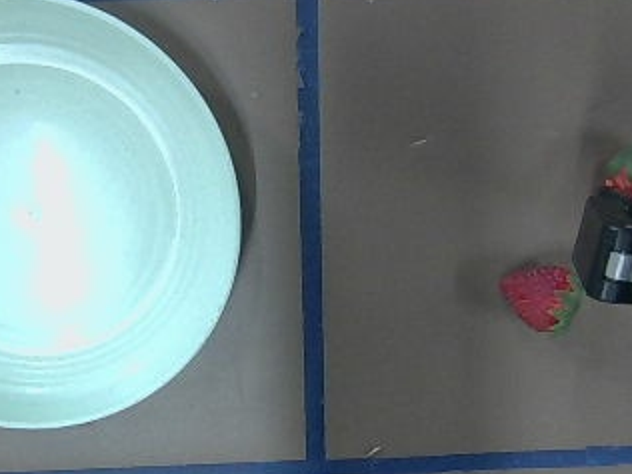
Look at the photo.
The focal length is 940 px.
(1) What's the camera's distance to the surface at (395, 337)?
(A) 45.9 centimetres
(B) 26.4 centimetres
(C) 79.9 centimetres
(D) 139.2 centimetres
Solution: A
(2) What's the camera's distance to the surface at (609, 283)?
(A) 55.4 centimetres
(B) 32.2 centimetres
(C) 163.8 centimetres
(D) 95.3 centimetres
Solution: B
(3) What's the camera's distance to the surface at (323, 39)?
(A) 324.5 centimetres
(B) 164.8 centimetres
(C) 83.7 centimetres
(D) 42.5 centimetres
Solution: D
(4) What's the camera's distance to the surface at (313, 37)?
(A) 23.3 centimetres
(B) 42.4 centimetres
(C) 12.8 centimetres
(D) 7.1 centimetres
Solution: B
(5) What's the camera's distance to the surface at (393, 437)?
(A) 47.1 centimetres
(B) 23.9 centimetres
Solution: A
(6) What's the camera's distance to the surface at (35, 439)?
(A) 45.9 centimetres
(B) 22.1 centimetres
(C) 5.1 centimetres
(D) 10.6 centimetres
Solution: A
